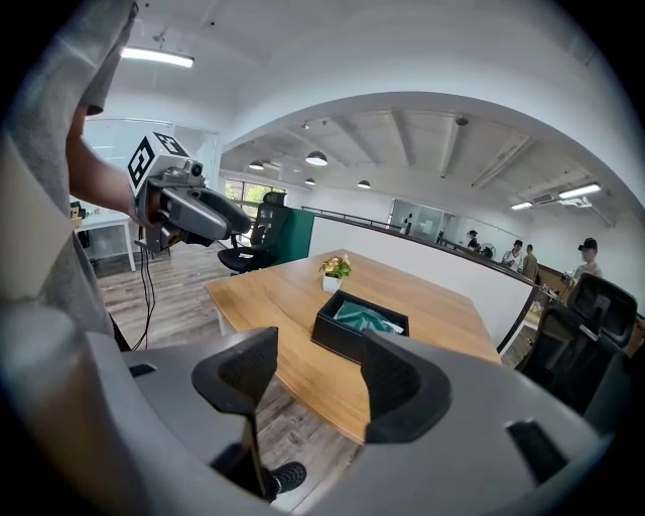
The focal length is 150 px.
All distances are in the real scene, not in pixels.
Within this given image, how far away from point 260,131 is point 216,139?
1435 mm

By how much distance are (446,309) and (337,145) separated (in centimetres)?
566.1

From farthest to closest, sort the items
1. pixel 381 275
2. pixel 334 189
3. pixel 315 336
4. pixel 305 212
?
1. pixel 334 189
2. pixel 305 212
3. pixel 381 275
4. pixel 315 336

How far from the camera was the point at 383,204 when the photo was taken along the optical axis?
5.82 m

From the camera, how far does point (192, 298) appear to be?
1327mm

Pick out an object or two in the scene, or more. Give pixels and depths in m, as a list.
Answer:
- low white partition (420, 267): 0.969 m

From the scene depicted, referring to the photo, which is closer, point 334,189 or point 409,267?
point 409,267

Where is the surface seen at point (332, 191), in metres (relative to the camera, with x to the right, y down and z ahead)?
(0.357, -2.871, 6.637)

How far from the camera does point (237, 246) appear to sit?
1.72m

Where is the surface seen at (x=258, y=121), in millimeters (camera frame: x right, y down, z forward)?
(-1039, -2116, 1842)

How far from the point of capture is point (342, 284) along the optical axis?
683 mm

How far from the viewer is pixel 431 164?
4.33 metres

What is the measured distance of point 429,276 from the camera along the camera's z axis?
3.073 feet

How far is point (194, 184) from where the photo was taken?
0.559 ft

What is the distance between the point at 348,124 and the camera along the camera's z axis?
3506 mm

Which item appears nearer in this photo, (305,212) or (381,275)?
(381,275)

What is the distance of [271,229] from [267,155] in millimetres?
5034

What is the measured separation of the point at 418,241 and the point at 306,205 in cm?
666.4
